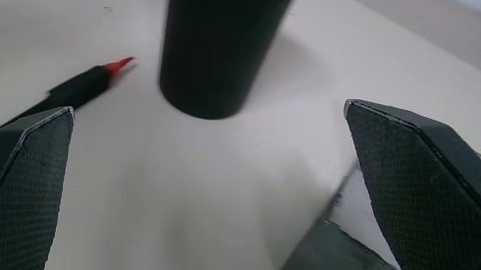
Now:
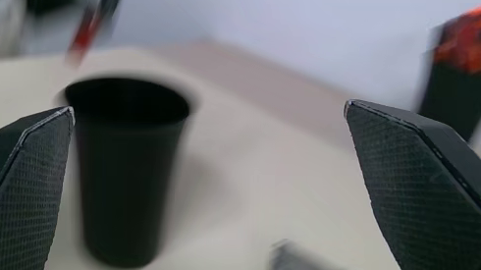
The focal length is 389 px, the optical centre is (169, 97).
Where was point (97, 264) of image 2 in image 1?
[174, 109]
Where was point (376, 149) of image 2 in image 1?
on the gripper
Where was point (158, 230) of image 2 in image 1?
[248, 81]
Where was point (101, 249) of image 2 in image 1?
[184, 91]
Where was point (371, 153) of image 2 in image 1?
on the gripper
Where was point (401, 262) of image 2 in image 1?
on the gripper
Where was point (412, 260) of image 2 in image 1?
on the gripper
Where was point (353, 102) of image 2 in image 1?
on the gripper
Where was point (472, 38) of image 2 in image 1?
out of view
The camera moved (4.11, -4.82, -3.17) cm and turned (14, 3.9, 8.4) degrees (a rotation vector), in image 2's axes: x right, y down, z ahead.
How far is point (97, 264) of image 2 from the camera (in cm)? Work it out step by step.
In image 1: (174, 109)
Lens distortion: small
Corrected for the turn = (174, 109) rotated by (-14, -3.9, -8.4) degrees = (156, 208)
Parallax in x = 156 − 97 = 59 px
Pixels from centre = 156 − 169 = -13 px
Depth = (focal length × move right − pixels from centre × move ahead) ÷ parallax = (389 × 4.11 − (-13) × (-3.17)) ÷ 59 = (1598.79 − 41.21) ÷ 59 = 1557.58 ÷ 59 = 26.4 cm
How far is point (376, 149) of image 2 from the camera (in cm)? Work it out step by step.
In image 1: it moves with the camera, so can't triangulate
Estimated depth ≈ 8.5 cm
